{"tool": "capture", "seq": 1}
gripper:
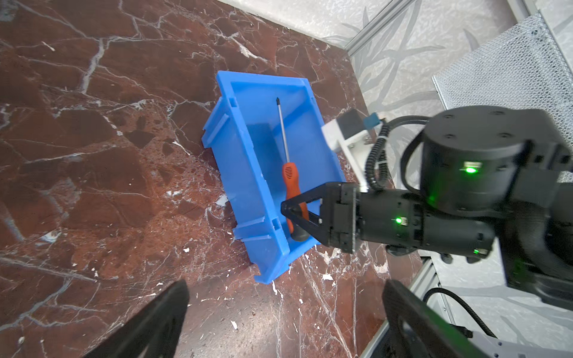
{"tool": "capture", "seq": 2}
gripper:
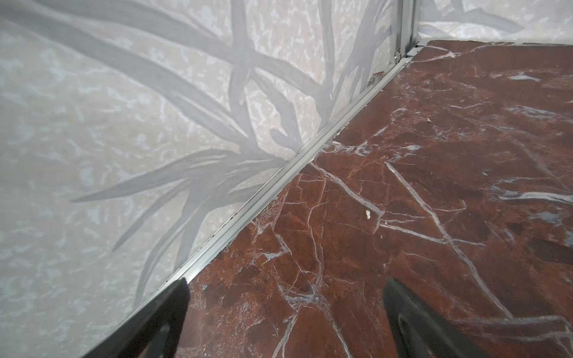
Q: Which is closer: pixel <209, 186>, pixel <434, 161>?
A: Pixel <434, 161>.
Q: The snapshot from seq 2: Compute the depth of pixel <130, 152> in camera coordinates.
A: About 8.1 in.
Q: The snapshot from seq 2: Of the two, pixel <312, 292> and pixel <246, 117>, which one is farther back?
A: Pixel <246, 117>.
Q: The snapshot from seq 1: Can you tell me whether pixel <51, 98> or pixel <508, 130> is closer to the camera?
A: Pixel <508, 130>.
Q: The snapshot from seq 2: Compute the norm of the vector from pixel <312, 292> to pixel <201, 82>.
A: About 8.9 in.
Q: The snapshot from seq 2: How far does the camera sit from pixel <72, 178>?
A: About 7.4 in.
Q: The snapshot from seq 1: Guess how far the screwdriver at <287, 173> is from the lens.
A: About 11.1 in.
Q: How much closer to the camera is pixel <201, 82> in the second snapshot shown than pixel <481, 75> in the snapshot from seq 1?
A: 9.2 in.
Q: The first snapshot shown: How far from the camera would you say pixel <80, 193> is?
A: About 8.4 in.
